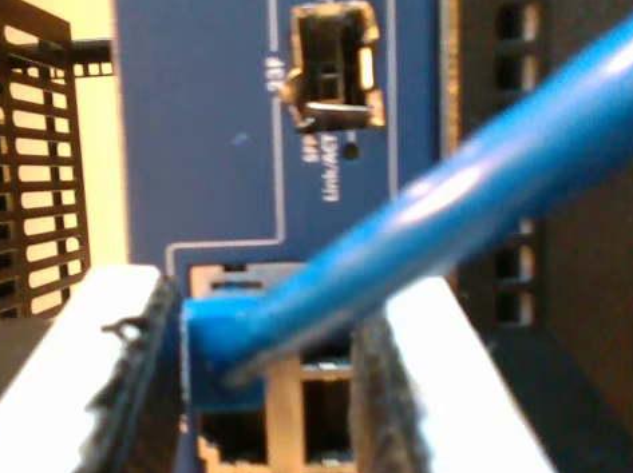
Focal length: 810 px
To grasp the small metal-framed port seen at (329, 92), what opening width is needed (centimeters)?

1.1 cm.

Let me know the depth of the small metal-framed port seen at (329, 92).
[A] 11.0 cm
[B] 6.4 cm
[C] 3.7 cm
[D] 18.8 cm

A

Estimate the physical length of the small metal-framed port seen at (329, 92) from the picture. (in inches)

0.6 in.

